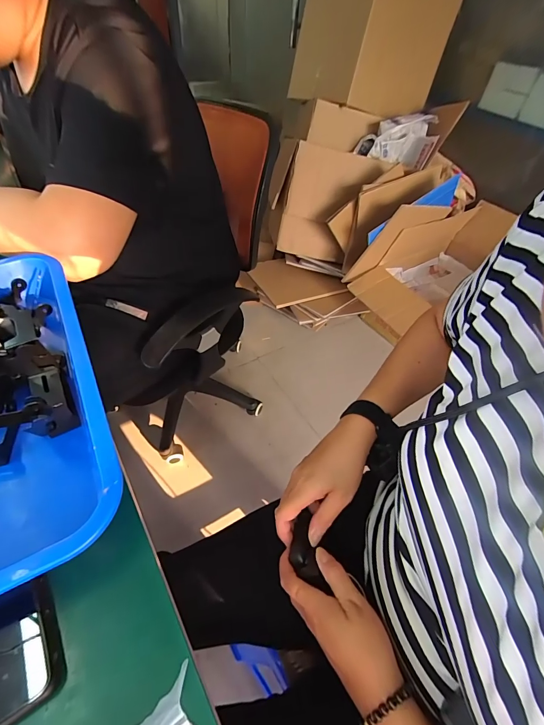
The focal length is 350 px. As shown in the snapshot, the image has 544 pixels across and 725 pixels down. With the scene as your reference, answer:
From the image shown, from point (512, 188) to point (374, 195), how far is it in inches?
42.60

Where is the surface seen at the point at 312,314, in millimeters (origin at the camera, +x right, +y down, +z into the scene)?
(164, -197, 1417)

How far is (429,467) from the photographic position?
0.846 ft

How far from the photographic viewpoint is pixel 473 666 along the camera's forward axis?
19.7 cm

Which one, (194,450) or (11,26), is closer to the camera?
(11,26)

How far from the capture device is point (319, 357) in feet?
4.653

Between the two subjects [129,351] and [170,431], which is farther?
[170,431]

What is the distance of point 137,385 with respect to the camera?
804 millimetres

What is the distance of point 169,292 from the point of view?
73.5cm

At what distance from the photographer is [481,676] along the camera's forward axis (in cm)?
19.1

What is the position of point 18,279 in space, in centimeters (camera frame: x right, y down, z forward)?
(-30.5, -9.9, 41.5)

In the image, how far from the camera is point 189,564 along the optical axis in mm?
464

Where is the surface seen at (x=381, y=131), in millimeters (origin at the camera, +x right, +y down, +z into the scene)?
(403, -855, 1278)

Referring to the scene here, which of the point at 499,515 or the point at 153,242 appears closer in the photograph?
the point at 499,515

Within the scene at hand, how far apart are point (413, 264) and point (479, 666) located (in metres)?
1.587

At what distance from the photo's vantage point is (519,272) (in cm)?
23.7

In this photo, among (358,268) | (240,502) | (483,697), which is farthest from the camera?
(358,268)

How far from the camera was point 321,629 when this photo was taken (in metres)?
0.318

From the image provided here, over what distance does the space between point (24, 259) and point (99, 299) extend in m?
0.309

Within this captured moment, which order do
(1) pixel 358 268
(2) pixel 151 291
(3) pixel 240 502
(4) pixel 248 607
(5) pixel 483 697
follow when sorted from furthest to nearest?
(1) pixel 358 268
(3) pixel 240 502
(2) pixel 151 291
(4) pixel 248 607
(5) pixel 483 697

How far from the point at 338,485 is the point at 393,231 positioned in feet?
3.599

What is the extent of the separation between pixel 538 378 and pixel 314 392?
112.4 cm

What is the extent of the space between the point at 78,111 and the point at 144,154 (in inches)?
3.59
